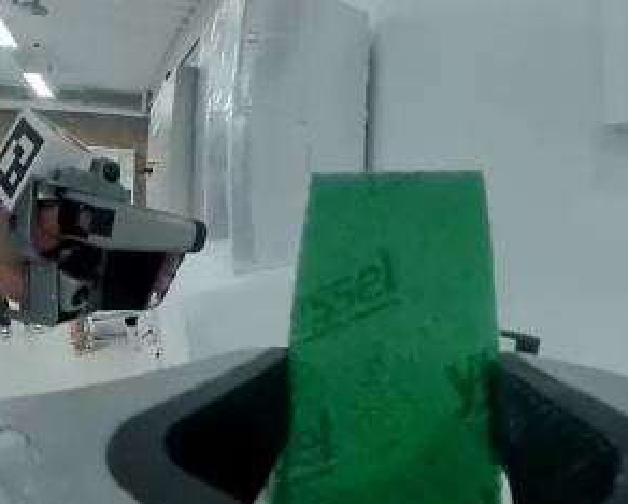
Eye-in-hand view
Query: Give the depth of the spot at (274, 121) relative to the camera. (in cm) Answer in JSON.
Result: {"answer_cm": 73.7}
Query: Along the viewing direction, how far away is the spot at (158, 72) (cm)? Answer in JSON.
Result: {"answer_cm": 403.6}
Query: What depth would a depth sensor at the camera report for the spot at (241, 179) (cm)? Answer in JSON.
Result: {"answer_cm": 72.9}
